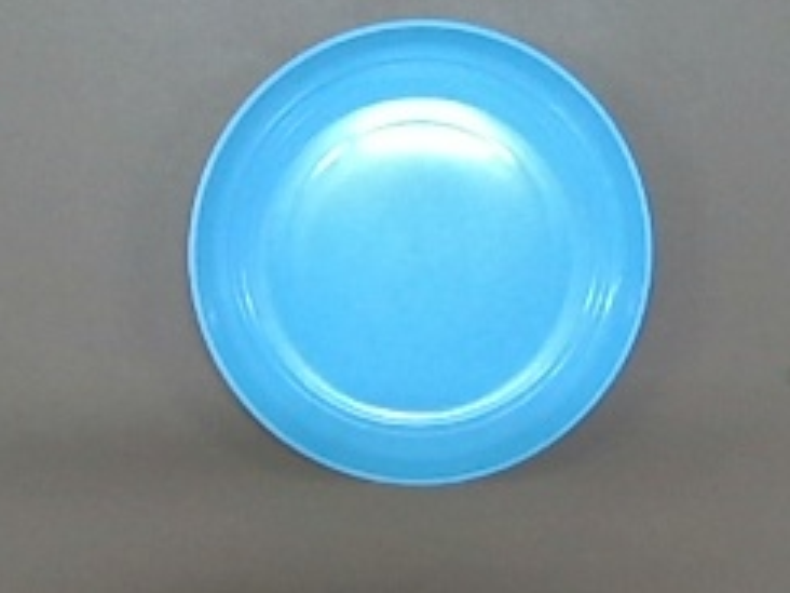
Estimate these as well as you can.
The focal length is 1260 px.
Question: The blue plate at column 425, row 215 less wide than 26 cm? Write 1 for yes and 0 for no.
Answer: 1

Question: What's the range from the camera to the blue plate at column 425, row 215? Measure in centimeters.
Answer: About 54.6 cm from the camera.

